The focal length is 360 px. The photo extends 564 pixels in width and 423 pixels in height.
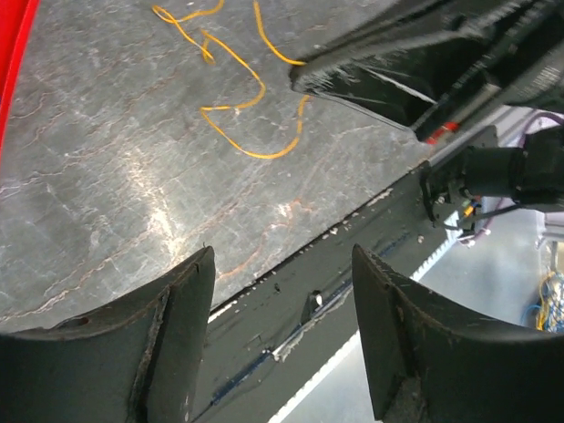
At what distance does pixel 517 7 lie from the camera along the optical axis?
14.6cm

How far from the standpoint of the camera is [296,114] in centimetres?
29.0

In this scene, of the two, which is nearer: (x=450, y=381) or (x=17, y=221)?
(x=450, y=381)

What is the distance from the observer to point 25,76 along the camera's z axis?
0.180 metres

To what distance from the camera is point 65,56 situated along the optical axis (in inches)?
7.47

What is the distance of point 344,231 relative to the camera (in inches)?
13.34

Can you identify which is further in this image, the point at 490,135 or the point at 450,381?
the point at 490,135

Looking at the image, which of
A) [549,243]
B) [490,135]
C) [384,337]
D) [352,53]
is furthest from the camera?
[549,243]

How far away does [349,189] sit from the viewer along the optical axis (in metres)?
0.338

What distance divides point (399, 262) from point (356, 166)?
12.8cm

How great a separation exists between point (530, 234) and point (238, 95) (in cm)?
65.1

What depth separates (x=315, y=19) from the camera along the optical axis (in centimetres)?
29.3

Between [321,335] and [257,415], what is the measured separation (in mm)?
86

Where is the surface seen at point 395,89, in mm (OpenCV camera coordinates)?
(61, -66, 191)

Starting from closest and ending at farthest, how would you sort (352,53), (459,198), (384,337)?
(384,337), (352,53), (459,198)

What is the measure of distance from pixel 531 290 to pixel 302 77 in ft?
2.404

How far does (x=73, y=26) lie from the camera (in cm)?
19.1

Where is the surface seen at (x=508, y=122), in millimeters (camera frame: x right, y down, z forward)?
(358, -140, 553)

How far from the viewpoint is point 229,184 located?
258 mm

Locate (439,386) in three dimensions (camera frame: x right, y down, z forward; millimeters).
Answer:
(30, 33, 66)

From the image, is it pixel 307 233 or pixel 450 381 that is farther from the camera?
pixel 307 233

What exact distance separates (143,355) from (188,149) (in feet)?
0.586

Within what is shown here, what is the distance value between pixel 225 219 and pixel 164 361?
6.81 inches
